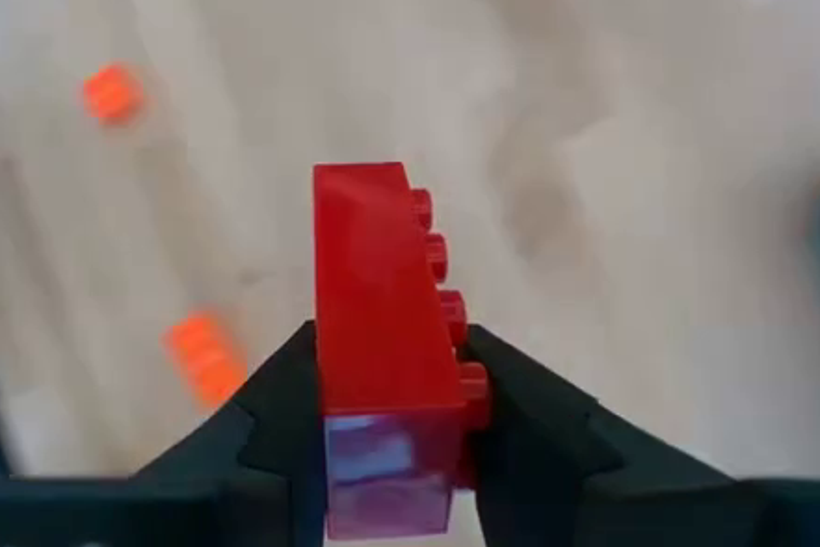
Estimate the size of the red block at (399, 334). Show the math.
Real span: about 6.8 cm
Endpoints: (388, 163), (412, 533)
Span in the image = sqrt((412 - 388)^2 + (533 - 163)^2) = 371 px
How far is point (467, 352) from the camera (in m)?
0.092
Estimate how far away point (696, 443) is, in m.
0.379
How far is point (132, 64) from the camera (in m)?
0.459
